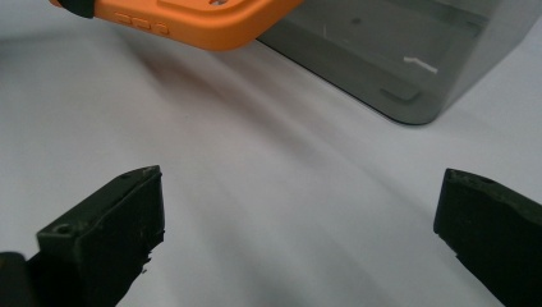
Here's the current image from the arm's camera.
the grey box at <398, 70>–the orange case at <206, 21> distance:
0.155 metres
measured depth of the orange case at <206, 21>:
0.108 metres
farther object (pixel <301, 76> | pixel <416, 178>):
Pixel <301, 76>
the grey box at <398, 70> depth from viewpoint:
0.206 metres
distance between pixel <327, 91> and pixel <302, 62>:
0.039 metres
